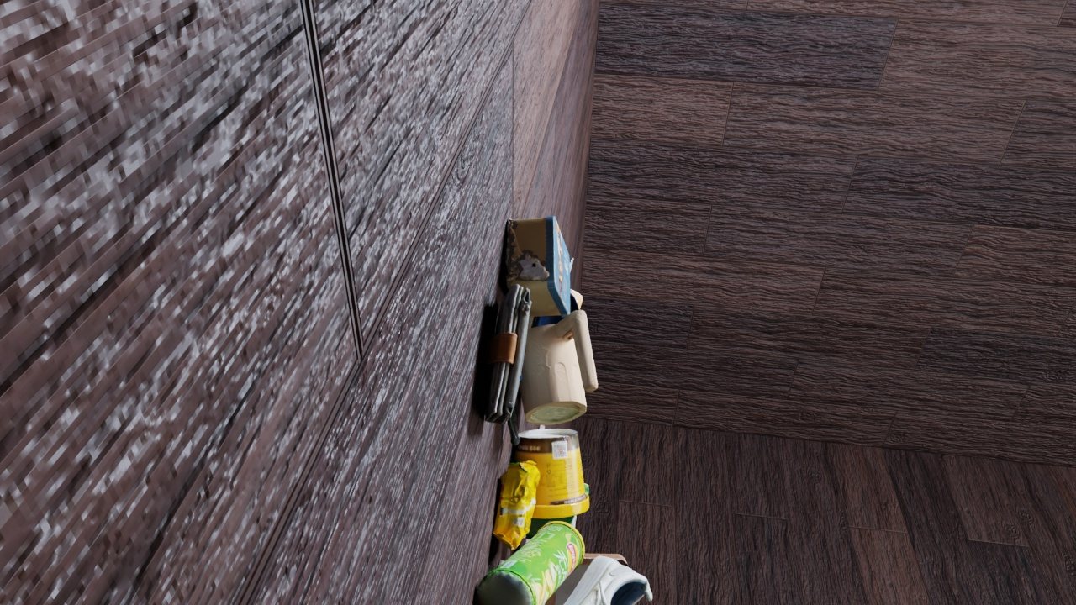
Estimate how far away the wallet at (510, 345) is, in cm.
78.3
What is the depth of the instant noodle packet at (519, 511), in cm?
103.0
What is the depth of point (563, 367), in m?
0.918
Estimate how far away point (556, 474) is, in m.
1.089
